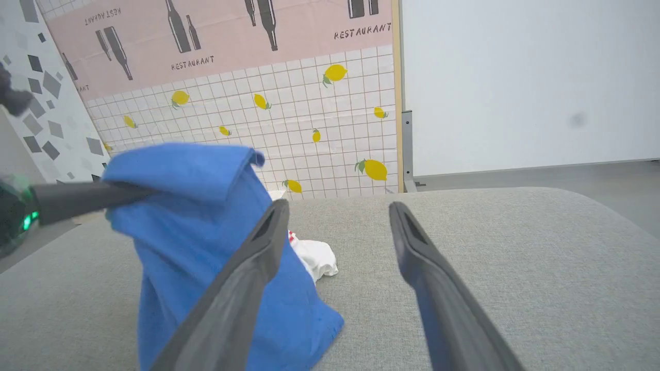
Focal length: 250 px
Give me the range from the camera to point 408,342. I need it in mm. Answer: 221 mm
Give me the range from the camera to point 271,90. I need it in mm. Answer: 894 mm
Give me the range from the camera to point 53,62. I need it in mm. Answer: 964 mm
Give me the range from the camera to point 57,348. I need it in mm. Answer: 264 mm
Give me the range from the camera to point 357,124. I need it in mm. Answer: 903 mm
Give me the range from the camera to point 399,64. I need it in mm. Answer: 793 mm
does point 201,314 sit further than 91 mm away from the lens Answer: no
